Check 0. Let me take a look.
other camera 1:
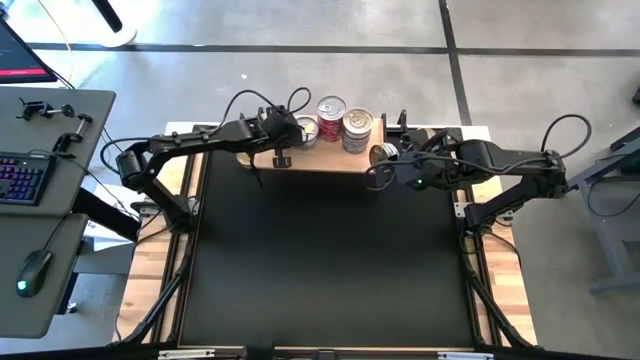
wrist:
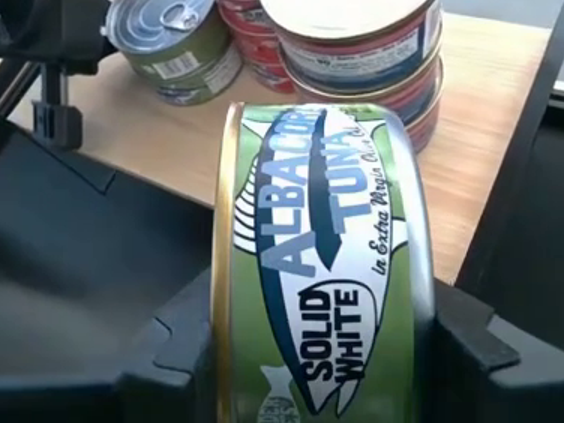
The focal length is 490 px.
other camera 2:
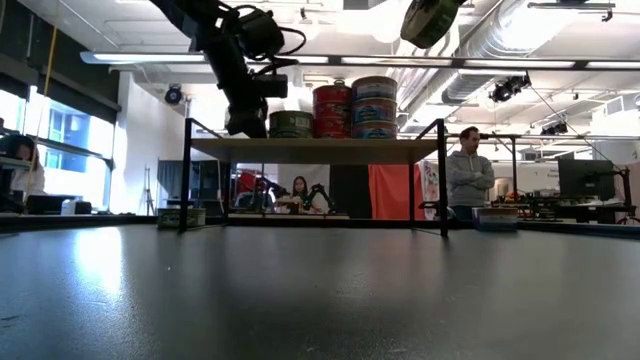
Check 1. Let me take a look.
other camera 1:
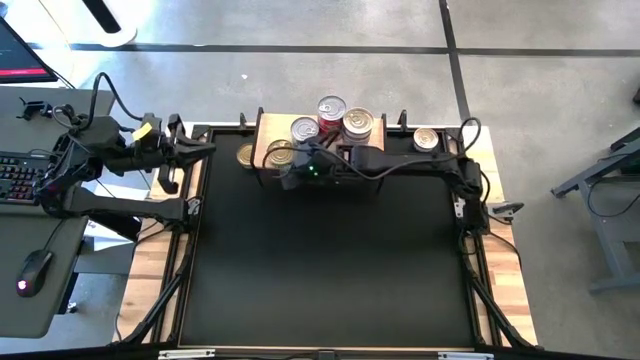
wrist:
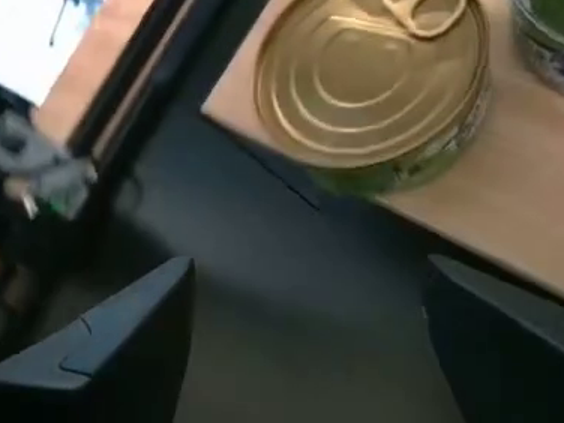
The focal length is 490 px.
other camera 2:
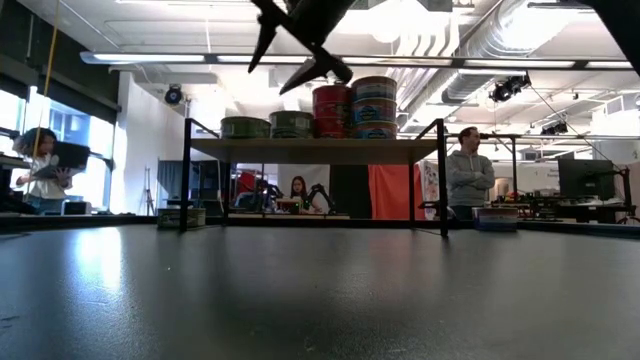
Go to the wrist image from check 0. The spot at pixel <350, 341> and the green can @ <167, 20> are 0.309 m apart.
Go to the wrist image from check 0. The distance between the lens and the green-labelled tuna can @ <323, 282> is 0.075 m.
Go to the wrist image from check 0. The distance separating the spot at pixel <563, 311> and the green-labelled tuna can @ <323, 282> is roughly 0.383 m.
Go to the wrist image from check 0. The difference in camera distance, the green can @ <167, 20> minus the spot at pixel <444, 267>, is 0.051 m.
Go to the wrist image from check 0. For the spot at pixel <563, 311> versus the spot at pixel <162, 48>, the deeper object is the spot at pixel <563, 311>.
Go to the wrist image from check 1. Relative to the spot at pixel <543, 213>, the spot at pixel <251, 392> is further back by 0.182 m.
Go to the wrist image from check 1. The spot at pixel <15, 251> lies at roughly 0.412 m from the camera.
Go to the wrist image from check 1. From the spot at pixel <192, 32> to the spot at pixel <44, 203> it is 0.218 m.
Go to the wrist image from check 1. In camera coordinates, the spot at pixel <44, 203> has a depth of 0.447 m.
